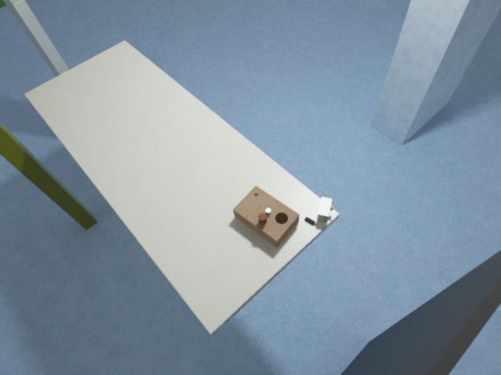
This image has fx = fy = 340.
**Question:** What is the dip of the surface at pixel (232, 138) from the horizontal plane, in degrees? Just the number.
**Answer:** 0

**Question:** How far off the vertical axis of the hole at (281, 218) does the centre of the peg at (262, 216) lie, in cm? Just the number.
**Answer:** 6

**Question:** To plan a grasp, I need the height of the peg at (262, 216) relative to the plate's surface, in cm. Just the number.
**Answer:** 3

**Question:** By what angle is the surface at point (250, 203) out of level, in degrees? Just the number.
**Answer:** 0

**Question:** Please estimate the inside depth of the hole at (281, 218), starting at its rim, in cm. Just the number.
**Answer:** 4

